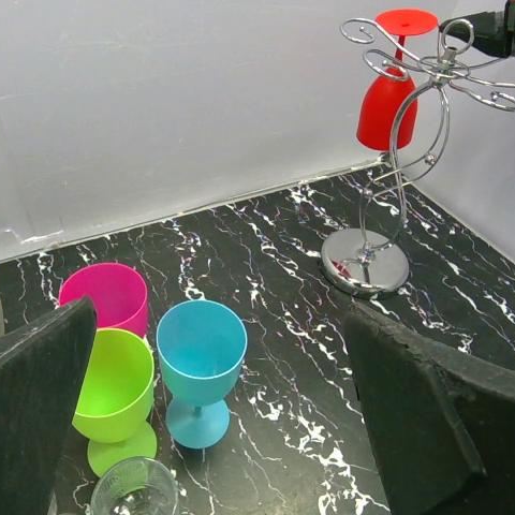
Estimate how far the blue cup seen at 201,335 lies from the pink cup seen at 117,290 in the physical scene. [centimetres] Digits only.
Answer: 10.2
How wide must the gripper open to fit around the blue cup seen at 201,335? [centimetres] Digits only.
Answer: 6.6
